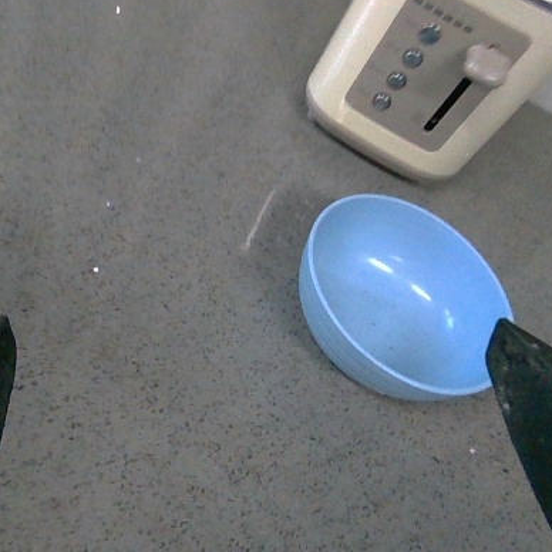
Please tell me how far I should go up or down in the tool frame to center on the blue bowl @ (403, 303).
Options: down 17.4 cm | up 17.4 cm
down 17.4 cm
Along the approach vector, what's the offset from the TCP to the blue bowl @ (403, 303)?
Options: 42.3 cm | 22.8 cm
22.8 cm
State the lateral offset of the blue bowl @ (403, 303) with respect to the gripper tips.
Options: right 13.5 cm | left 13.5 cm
right 13.5 cm
